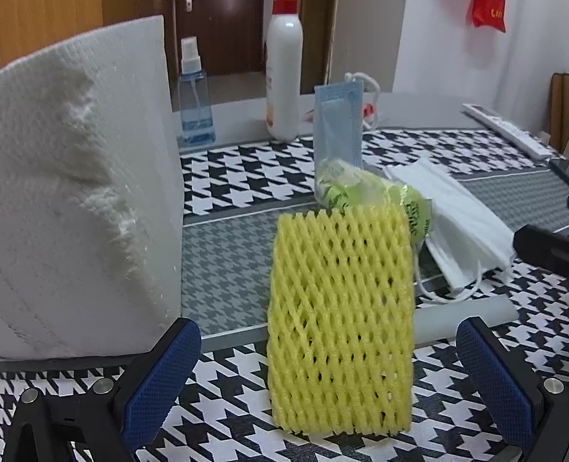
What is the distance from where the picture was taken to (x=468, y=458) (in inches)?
4.16

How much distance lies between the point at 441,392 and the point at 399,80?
1.439 metres

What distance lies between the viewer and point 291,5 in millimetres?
263

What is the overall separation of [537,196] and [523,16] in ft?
5.616

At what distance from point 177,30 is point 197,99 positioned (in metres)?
3.554

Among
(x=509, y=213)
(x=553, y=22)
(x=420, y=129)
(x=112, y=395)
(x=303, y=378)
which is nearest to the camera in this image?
(x=112, y=395)

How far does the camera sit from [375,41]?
4.283 ft

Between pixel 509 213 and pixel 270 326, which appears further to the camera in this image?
pixel 509 213

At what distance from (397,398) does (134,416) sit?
4.27 inches

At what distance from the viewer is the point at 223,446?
124 millimetres

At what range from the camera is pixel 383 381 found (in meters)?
0.122

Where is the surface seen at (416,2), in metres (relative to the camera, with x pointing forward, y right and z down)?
(0.984, 0.536, -1.006)

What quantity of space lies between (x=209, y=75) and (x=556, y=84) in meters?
3.561

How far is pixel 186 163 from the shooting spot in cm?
32.1

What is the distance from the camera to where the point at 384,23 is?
3.884 feet

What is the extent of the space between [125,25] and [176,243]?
0.473 ft

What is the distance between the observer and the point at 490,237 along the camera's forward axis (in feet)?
0.642

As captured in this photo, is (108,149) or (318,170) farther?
(318,170)

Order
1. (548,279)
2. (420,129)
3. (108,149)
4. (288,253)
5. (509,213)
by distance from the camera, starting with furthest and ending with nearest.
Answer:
1. (420,129)
2. (509,213)
3. (548,279)
4. (288,253)
5. (108,149)

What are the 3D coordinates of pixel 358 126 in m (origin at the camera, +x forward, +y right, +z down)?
(0.224, 0.056, -0.081)

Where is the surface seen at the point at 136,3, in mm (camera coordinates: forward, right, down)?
(1295, -928, -1305)

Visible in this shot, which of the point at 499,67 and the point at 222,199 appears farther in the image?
the point at 499,67

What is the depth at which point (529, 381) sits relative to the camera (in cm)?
5.6
